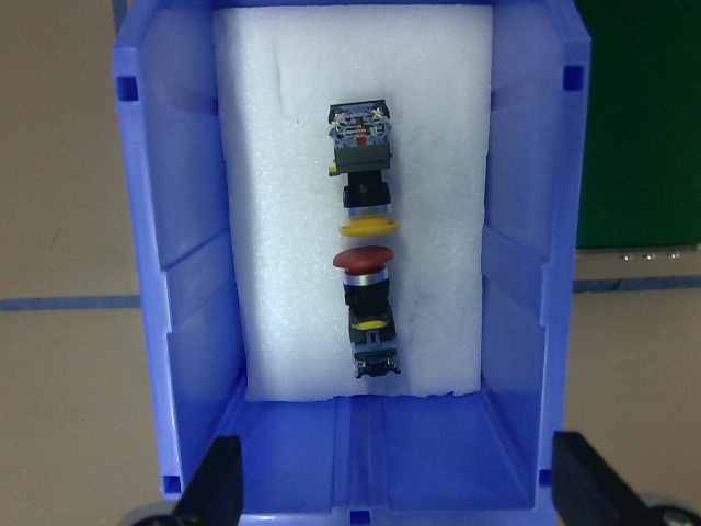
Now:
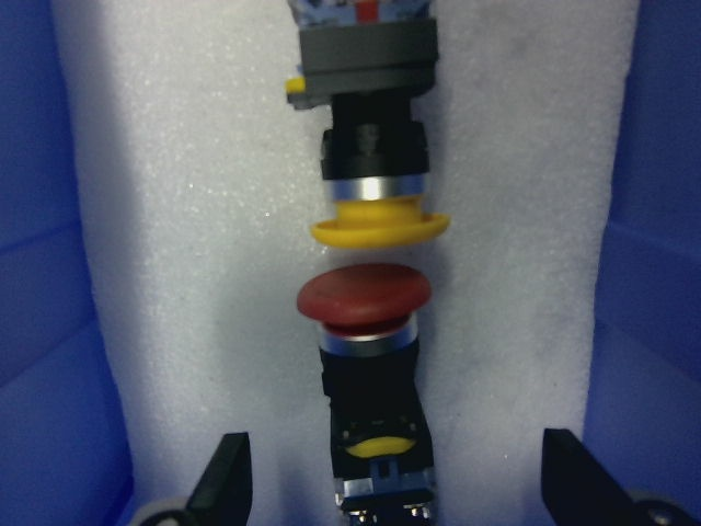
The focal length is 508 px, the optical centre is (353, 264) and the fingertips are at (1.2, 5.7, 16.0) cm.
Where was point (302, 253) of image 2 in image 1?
[334, 241]
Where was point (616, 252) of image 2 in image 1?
[487, 240]
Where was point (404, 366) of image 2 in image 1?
[382, 290]
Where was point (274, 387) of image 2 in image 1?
[321, 309]
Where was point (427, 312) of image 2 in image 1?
[396, 271]
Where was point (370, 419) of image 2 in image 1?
[366, 315]
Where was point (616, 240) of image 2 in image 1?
[487, 234]
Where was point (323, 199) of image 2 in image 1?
[344, 216]
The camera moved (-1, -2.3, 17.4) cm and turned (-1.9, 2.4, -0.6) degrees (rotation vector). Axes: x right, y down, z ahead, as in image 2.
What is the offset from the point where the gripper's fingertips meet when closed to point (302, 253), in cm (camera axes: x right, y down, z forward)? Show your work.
Match in image 1: (334, 241)
Lens distortion: small
With the camera's turn undone = (334, 241) rotated by (1.9, -2.4, 0.6) degrees = (313, 224)
Disparity in y = 224 - 253 = -29 px
Pixels from centre = 224 - 264 = -40 px
Depth = (focal length × move down - pixels from centre × move ahead) / disparity = (508 × (-2.3) - (-40) × 17.4) / (-29) = (-1168.4 - (-696)) / (-29) = -472.4 / (-29) = 16.3 cm
Right of the camera = (x - centre x) × depth / focal length = (302 - 353) × 16.3 / 508 = -1.6 cm
Down from the camera = (y - centre y) × depth / focal length = (253 - 264) × 16.3 / 508 = -0.4 cm
From the fingertips = (right, down, depth) - fingertips = (-1.6, -0.4, 16.3) - (1.2, 5.7, 16.0) = (-2.8, -6.1, 0.3) cm
Would closing now pinch that exact spot? no
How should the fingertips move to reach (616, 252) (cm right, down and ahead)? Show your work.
Match in image 1: (487, 240)
Lens distortion: small
With the camera's turn undone = (487, 240) rotated by (1.9, -2.4, 0.6) degrees = (465, 225)
Disparity in x = 465 - 616 = -151 px
Pixels from centre = 465 - 353 = 112 px
Depth = (focal length × move right - pixels from centre × move ahead) / disparity = (508 × (-1) - 112 × 17.4) / (-151) = (-508 - 1948.8) / (-151) = -2456.8 / (-151) = 16.3 cm
Right of the camera = (x - centre x) × depth / focal length = (616 - 353) × 16.3 / 508 = 8.4 cm
Down from the camera = (y - centre y) × depth / focal length = (252 - 264) × 16.3 / 508 = -0.4 cm
From the fingertips = (right, down, depth) - fingertips = (8.4, -0.4, 16.3) - (1.2, 5.7, 16.0) = (7.2, -6.1, 0.3) cm
Would closing now pinch that exact spot? no
